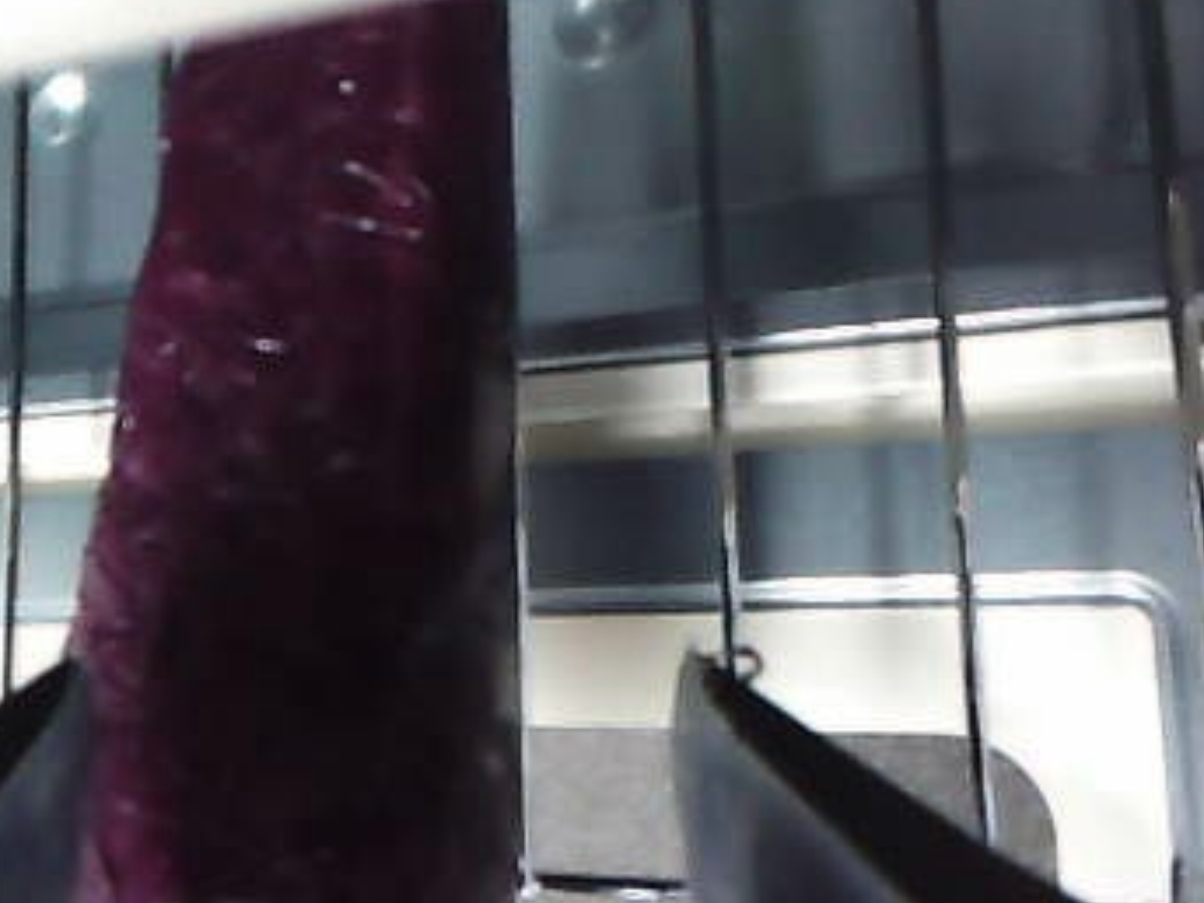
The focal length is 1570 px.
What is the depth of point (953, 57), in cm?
19.5
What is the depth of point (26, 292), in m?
0.26
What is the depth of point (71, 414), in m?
0.24
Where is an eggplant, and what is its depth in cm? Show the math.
Pixel: (292, 635)
Endpoints: (78, 607), (512, 612)
Size in the image = sqrt((512 - 78)**2 + (612 - 607)**2) = 434 px
Actual size ~ 3.8 cm
Depth = focal length * actual size / size in the image = 1570 * 3.8 / 434 = 13.7 cm
